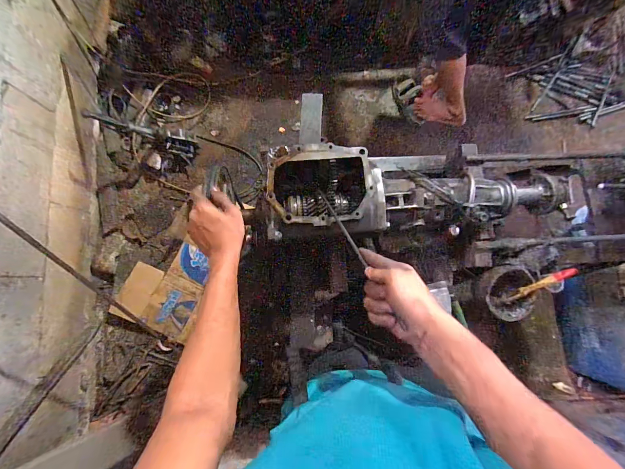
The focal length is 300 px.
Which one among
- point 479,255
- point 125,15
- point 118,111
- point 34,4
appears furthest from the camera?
point 125,15

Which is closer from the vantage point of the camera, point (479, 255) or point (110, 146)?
point (479, 255)

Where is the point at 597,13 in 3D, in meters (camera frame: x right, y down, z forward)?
(1.274, -0.986, 1.359)

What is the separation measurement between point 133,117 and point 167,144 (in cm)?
26.9

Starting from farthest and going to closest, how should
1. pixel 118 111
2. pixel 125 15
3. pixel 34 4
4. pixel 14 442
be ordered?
pixel 125 15
pixel 118 111
pixel 34 4
pixel 14 442

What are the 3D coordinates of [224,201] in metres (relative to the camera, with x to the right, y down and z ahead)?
(-0.150, -0.056, 0.518)

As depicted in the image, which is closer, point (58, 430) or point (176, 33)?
point (58, 430)

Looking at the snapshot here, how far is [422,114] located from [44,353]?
1.75 m

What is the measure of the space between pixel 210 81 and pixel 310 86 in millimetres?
499

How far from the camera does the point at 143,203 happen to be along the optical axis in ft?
4.33

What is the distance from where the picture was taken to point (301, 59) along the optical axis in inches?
60.75

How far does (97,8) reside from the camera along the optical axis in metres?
1.30

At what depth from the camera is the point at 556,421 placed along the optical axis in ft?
0.93

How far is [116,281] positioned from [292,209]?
102.4 centimetres

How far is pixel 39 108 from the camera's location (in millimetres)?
1024

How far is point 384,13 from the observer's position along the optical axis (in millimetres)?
1372

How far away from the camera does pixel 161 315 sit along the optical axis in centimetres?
125.1

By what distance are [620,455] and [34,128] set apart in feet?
7.01

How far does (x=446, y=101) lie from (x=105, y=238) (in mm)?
1597

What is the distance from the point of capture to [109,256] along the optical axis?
1253 mm

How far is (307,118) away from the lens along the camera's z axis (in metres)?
0.75

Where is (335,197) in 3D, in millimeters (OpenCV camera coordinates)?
(46, -75, 619)

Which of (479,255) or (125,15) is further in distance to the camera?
(125,15)
